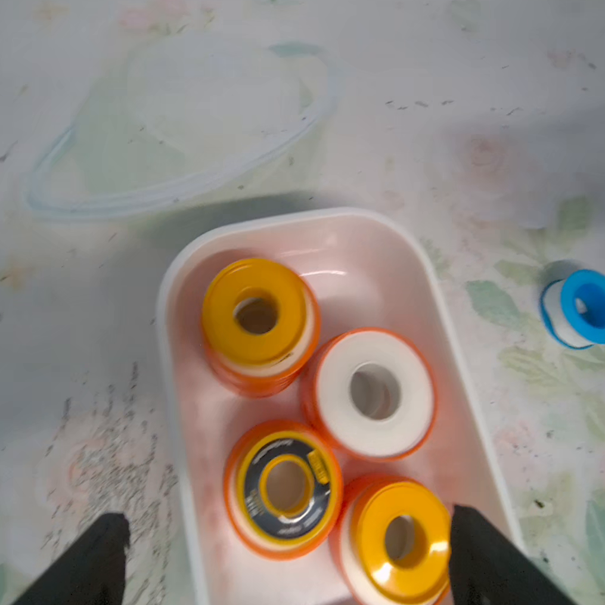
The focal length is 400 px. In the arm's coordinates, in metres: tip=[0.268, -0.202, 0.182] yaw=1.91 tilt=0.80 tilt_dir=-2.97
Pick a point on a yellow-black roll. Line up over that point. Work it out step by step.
Yellow-black roll: at (285, 484)
Spot straight below the gripper: (247, 463)
Gap right in the picture ≈ 0.024 m
Gap up in the picture ≈ -0.011 m
Picture right, in the arm's axes = (cos(yaw), sin(yaw)) = (cos(1.91), sin(1.91)) = (-0.333, 0.943)
Picture up, in the arm's axes = (-sin(yaw), cos(yaw)) = (-0.943, -0.333)
Move = gap right · picture right + gap up · picture up = 0.024 · (-0.333, 0.943) + (-0.011) · (-0.943, -0.333) = (0.002, 0.026) m
Goal = tip + move = (0.268, -0.202) + (0.002, 0.026) = (0.270, -0.176) m
Length of the move = √(0.002² + 0.026²) = 0.026 m
Already lined up (within 0.02 m)? 0.026 ≥ 0.02, so no
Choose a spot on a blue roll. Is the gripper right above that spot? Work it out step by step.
Blue roll: at (591, 308)
Spot straight below the gripper: (247, 463)
Gap right in the picture ≈ 0.268 m
Gap up in the picture ≈ 0.098 m
Picture right, in the arm's axes = (cos(yaw), sin(yaw)) = (cos(1.91), sin(1.91)) = (-0.333, 0.943)
Picture up, in the arm's axes = (-sin(yaw), cos(yaw)) = (-0.943, -0.333)
Move = gap right · picture right + gap up · picture up = 0.268 · (-0.333, 0.943) + 0.098 · (-0.943, -0.333) = (-0.182, 0.220) m
Goal = tip + move = (0.268, -0.202) + (-0.182, 0.220) = (0.086, 0.018) m
Length of the move = √((-0.182)² + 0.220²) = 0.286 m
Lined up (within 0.02 m)? 0.286 ≥ 0.02, so no
